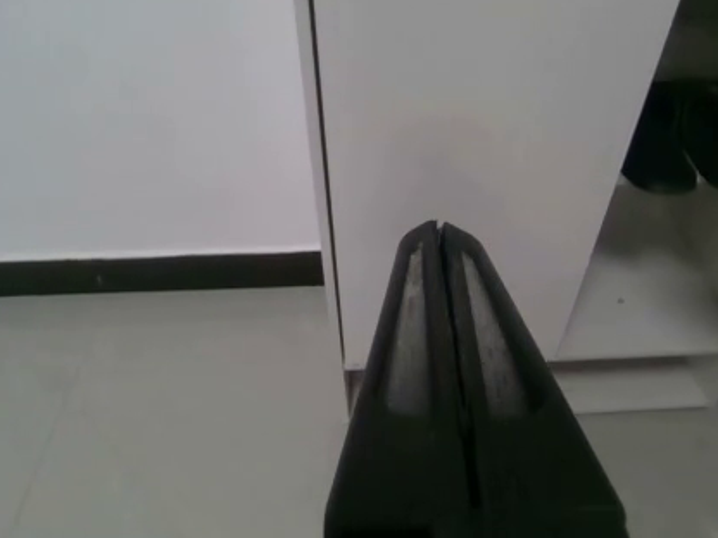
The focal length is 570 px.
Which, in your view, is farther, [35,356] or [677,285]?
[35,356]

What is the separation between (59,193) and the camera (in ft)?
2.782

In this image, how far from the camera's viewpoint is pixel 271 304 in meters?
0.945

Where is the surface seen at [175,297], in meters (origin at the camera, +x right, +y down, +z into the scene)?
(-0.307, 0.048, 0.970)

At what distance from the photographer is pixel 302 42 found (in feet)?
1.274

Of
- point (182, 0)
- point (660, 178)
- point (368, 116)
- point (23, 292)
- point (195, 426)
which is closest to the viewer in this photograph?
point (368, 116)

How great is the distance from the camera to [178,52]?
2.304 feet

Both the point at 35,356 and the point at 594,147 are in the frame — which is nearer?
the point at 594,147

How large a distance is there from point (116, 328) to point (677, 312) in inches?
32.91

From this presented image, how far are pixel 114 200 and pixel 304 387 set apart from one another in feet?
1.289

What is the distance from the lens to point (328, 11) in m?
0.379

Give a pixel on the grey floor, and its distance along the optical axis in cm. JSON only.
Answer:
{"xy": [102, 431], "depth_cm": 80.5}

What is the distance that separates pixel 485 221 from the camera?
51.1cm

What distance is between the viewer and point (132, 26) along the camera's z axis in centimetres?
68.2

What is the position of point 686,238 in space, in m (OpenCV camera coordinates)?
(0.490, -0.045, 0.816)

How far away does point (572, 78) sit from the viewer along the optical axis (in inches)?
16.42

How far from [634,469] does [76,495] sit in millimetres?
728

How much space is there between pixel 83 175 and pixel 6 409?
35.5cm
